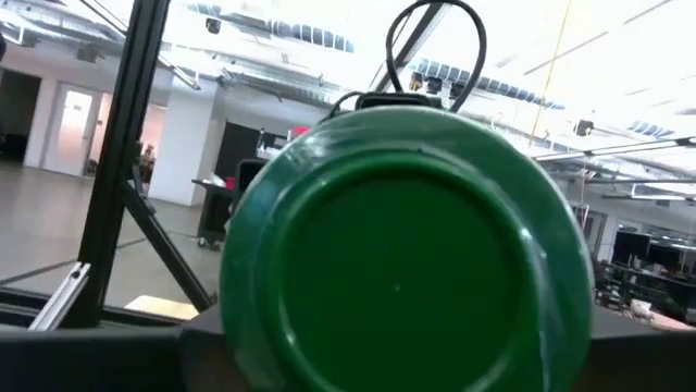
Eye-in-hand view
Identify the one closer to the camera: the surface at (659, 242) or the surface at (647, 59). -> surface at (647, 59)
Give the depth of the surface at (291, 51) relative to the camera. In m, please. No need to be exact. -> 4.3
What is the true 3D distance from the surface at (14, 126) to the surface at (662, 183)? In m, please. No need to be exact. -> 8.5
Camera distance of the surface at (14, 126)? In m, please. No need to be exact. -> 4.5
what depth is the surface at (368, 65) at
In m, please. No need to be exact. -> 4.2
